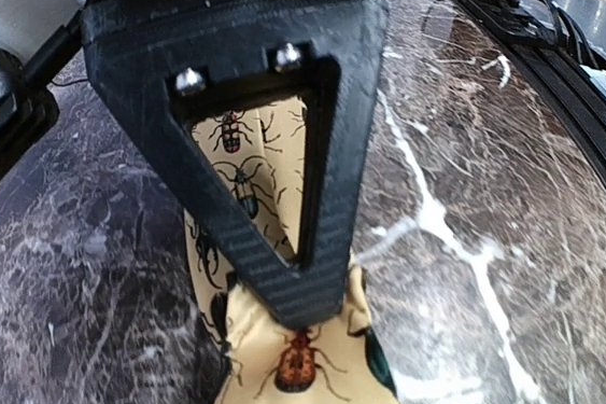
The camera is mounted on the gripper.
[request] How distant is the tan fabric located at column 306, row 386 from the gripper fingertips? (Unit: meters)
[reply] 0.027
